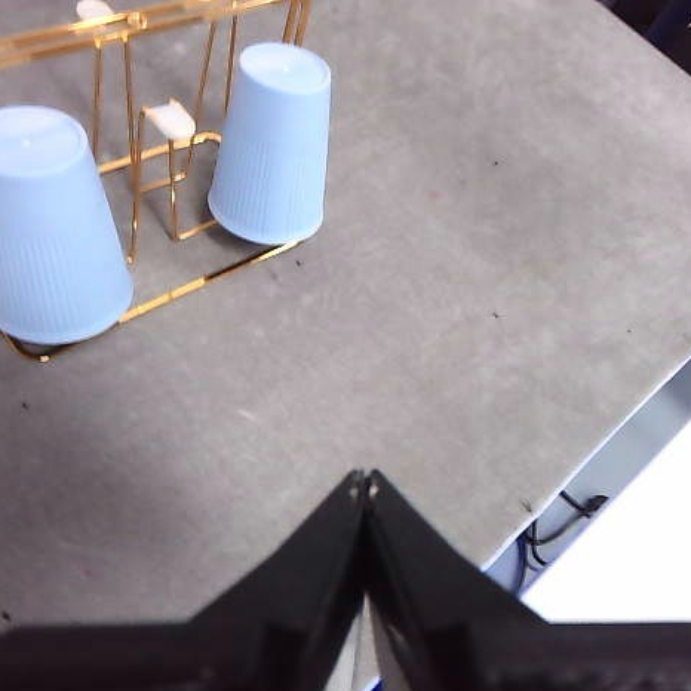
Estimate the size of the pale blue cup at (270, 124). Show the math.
True span ≈ 12.8 cm
Endpoints: (262, 243), (277, 44)
Span in pixels = √((277 − 262)² + (243 − 44)²) = 200 px
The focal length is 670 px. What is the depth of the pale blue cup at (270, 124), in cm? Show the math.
Depth = focal length × true span / span in pixels = 670 × 12.8 / 200 = 42.9 cm
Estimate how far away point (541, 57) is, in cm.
77.5
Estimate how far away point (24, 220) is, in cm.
33.0
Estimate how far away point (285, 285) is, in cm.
51.2
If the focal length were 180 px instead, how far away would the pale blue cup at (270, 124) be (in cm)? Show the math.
Depth = focal length × true span / span in pixels = 180 × 12.8 / 200 = 11.5 cm
